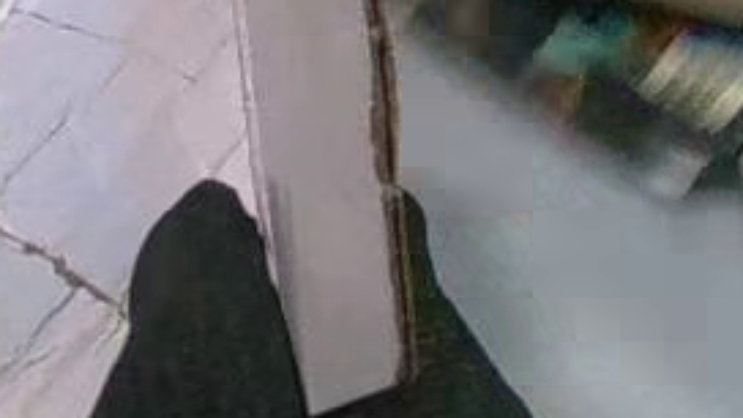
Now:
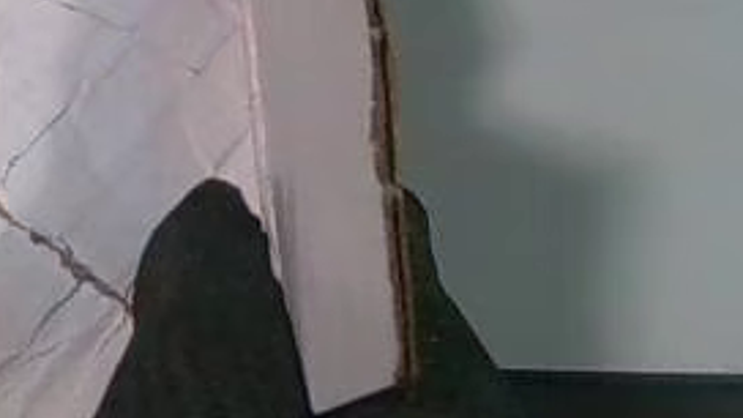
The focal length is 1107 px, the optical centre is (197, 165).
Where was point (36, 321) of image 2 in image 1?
moved
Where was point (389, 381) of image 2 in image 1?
on the gripper
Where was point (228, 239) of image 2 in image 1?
on the gripper
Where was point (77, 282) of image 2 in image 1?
moved
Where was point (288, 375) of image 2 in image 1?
on the gripper
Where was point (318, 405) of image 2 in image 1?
on the gripper
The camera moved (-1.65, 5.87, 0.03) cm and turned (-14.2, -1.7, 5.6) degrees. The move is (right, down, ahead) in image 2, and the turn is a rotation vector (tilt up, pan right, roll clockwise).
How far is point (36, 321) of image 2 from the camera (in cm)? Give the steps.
In image 1: it moved, so can't triangulate
Depth ~ 11.2 cm
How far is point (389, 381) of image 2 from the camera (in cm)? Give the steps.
In image 1: it moves with the camera, so can't triangulate
Depth ~ 6.6 cm
